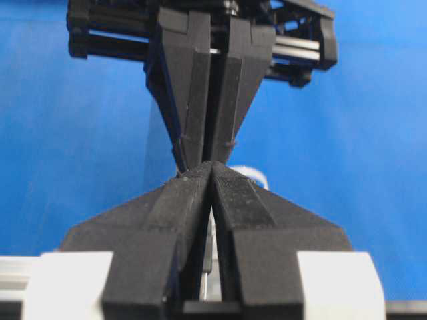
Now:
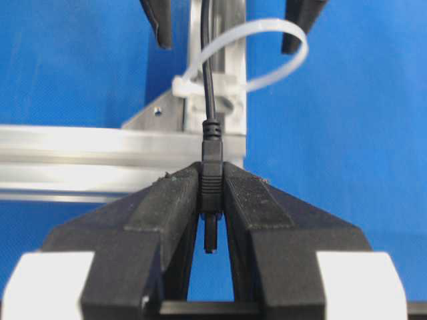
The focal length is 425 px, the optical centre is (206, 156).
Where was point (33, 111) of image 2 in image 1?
[40, 245]
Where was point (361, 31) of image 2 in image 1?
[319, 173]
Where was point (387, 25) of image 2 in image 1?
[340, 167]
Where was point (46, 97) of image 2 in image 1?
[52, 233]
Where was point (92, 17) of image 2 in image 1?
[95, 166]
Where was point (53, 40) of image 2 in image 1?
[61, 184]
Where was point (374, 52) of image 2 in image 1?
[332, 190]
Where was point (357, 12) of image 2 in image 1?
[315, 158]
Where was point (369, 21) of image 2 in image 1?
[326, 165]
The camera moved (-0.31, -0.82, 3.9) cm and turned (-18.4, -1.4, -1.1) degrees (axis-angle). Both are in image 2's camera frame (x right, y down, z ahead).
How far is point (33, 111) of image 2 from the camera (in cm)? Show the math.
In image 1: (40, 245)
Lens distortion: small
Without the rotation = (40, 245) rotated by (18.4, 1.4, 1.1) degrees = (54, 104)
Shift in x = 54 - 33 = 21 px
Pixels from centre = 54 - 206 = -152 px
Depth = (focal length * move right - pixels from centre * move ahead) / shift = (425 * (-0.31) - (-152) * 3.9) / 21 = (-131.75 - (-592.8)) / 21 = 461.05 / 21 = 22.0 cm
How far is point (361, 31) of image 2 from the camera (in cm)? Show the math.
In image 1: (319, 173)
Lens distortion: small
Without the rotation = (319, 173) rotated by (18.4, 1.4, 1.1) degrees = (336, 35)
Shift in x = 336 - 361 = -25 px
Pixels from centre = 336 - 206 = 130 px
Depth = (focal length * move right - pixels from centre * move ahead) / shift = (425 * (-0.31) - 130 * 3.9) / (-25) = (-131.75 - 507) / (-25) = -638.75 / (-25) = 25.6 cm
